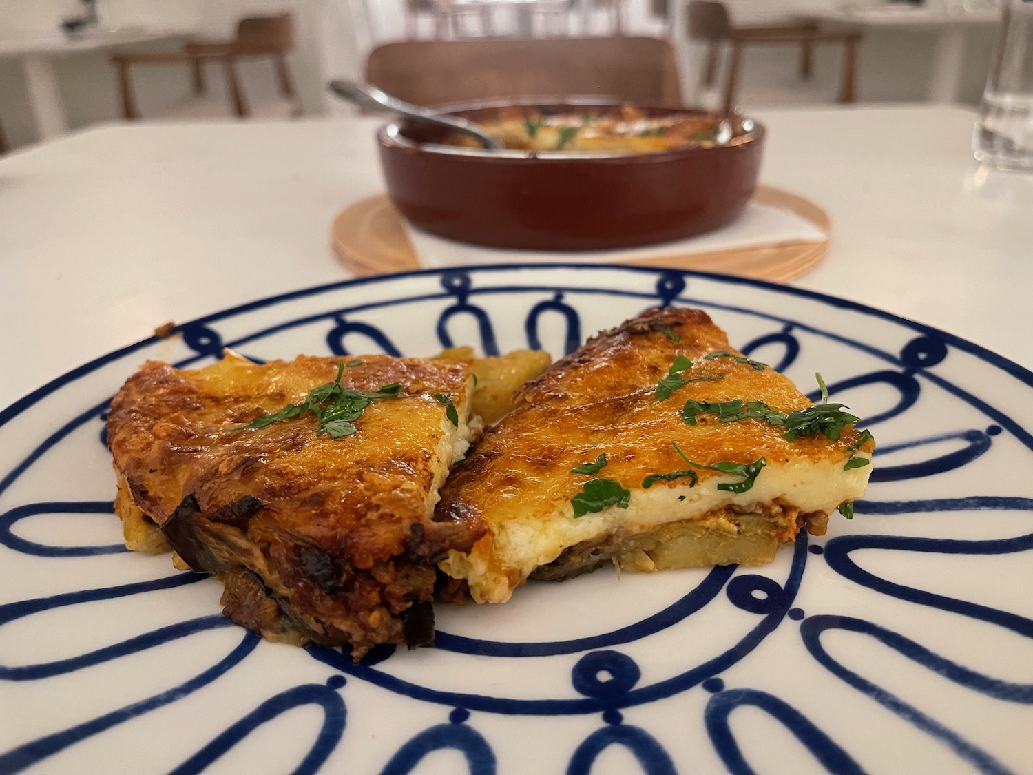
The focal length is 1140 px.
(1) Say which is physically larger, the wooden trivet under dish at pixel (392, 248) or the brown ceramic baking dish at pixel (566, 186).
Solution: wooden trivet under dish
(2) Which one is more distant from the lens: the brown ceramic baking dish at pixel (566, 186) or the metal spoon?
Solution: metal spoon
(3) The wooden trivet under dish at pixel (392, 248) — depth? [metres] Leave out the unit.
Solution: 0.547
